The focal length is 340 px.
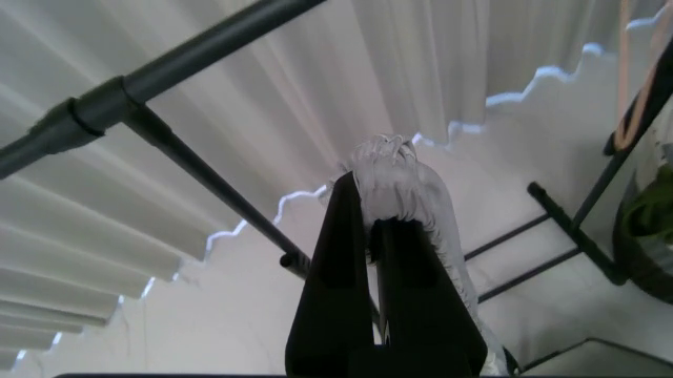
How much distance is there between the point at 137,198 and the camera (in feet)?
3.924

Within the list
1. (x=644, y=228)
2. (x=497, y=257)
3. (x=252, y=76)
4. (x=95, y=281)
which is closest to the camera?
(x=644, y=228)

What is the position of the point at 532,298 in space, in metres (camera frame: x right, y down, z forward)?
(0.628, 0.352, 1.082)

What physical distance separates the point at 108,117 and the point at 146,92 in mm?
38

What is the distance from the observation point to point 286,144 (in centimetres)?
123.8

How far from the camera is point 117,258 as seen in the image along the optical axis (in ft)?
4.293

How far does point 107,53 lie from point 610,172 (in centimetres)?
124.4

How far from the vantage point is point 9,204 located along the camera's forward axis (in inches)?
39.15

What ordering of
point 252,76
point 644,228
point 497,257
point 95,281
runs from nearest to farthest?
1. point 644,228
2. point 252,76
3. point 497,257
4. point 95,281

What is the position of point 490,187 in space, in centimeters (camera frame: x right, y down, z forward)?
(59.1, -0.6, 130.1)

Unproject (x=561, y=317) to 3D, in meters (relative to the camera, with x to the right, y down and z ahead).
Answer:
(0.689, 0.395, 1.036)

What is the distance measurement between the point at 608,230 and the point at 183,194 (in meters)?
1.453

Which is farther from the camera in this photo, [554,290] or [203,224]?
[203,224]

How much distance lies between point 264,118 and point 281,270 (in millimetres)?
638

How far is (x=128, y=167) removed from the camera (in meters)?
1.067

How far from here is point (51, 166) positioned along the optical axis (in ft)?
3.187

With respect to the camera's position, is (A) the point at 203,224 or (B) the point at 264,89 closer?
(B) the point at 264,89

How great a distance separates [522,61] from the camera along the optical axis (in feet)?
4.299

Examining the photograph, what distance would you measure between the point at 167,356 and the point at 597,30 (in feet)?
7.056

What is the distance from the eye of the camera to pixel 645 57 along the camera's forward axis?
4.410 ft

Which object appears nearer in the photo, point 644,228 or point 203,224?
point 644,228

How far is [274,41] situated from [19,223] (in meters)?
0.967

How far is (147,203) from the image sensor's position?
122.8 centimetres
